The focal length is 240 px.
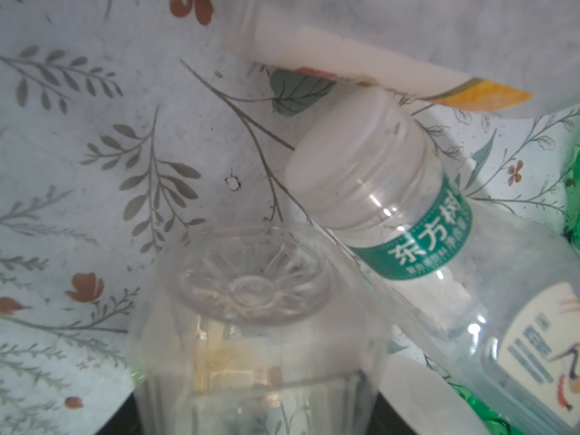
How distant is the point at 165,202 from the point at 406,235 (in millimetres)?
82

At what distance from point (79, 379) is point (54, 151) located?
0.085m

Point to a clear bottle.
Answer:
[254, 331]

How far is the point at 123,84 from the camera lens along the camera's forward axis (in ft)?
0.241

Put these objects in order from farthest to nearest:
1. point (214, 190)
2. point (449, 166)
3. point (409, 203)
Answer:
point (449, 166) → point (214, 190) → point (409, 203)

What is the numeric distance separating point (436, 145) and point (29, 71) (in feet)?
0.549

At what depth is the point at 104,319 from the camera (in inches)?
3.44

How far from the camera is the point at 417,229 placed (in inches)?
2.93

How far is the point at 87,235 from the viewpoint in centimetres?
7.9

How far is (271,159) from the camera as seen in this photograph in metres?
0.100

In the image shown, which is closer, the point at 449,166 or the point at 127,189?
the point at 127,189

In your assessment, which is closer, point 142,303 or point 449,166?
point 142,303

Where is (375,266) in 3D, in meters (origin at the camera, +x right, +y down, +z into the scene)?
(0.028, 0.015, 0.087)

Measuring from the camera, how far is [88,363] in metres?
0.089

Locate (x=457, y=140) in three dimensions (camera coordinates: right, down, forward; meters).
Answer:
(0.086, -0.038, 0.140)

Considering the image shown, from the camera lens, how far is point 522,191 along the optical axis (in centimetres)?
17.1

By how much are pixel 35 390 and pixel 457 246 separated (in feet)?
0.521

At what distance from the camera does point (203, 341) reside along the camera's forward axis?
8.0 centimetres
